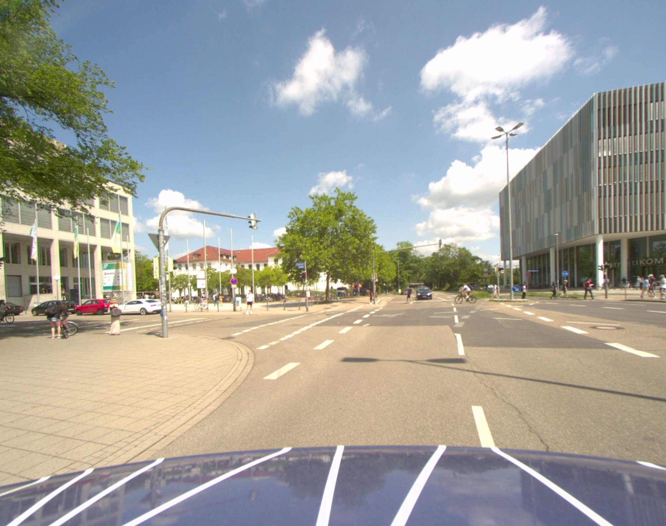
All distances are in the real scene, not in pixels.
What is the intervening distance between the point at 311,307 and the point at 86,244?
36766mm

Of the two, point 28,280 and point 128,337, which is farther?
point 28,280

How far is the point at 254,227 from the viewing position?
56.3ft

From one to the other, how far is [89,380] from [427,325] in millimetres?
11398

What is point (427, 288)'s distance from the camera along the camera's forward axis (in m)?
39.0

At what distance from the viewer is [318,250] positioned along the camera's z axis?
2937cm

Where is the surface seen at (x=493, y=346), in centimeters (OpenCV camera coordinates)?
(436, 227, 786)

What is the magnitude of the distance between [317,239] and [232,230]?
15.6 meters

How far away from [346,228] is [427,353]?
24.5 metres

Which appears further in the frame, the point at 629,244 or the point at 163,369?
the point at 629,244

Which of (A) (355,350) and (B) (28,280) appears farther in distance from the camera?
(B) (28,280)

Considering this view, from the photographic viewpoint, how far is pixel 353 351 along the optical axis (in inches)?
319

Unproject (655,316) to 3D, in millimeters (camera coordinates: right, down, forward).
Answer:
(14212, 2385, 12657)

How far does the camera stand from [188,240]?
47.7m

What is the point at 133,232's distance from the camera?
50616mm

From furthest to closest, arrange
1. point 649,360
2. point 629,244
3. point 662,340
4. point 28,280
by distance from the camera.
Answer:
point 629,244
point 28,280
point 662,340
point 649,360

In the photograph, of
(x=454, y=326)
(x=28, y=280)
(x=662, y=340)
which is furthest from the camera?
(x=28, y=280)

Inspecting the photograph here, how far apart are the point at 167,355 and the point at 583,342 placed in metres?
11.3

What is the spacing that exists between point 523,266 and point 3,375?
8310 centimetres

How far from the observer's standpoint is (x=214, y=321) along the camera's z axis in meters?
18.2

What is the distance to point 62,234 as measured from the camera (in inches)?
1588

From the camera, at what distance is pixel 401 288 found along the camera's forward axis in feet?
257

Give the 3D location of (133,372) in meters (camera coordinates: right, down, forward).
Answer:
(-4.49, 2.47, 6.67)
